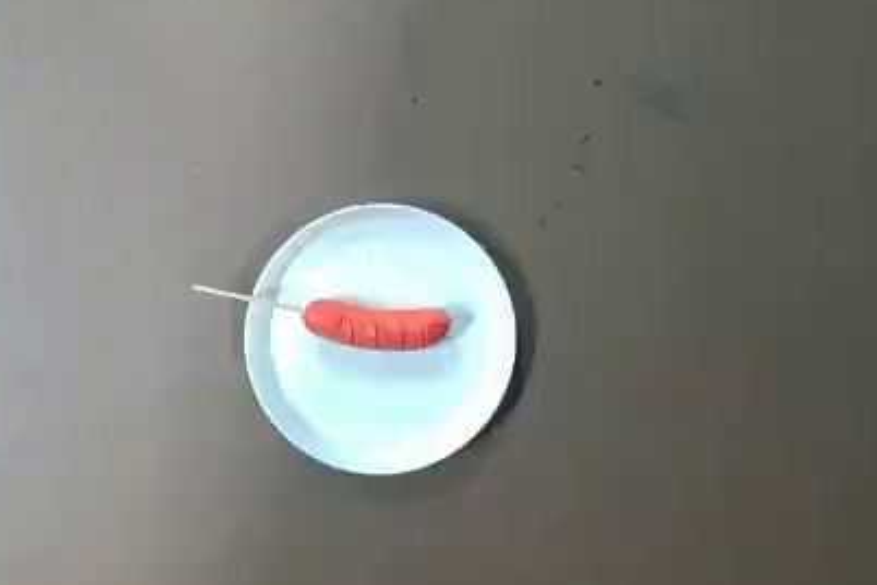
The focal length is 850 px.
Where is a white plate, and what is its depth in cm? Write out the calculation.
Pixel: (363, 411)
Opposite edges: (380, 204), (380, 472)
Size in pixels = 472 - 204 = 268 px
True size ≈ 18.4 cm
Distance from the camera = focal length · true size / size in pixels = 850 · 18.4 / 268 = 58.4 cm
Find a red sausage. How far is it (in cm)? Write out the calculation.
Pixel: (345, 324)
Opposite edges: (303, 320), (449, 332)
Size in pixels = √((449 - 303)² + (332 - 320)²) = 146 px
True size ≈ 9.7 cm
Distance from the camera = focal length · true size / size in pixels = 850 · 9.7 / 146 = 56.5 cm
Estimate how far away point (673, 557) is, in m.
0.61
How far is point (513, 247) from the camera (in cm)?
57.7
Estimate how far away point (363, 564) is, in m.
0.62
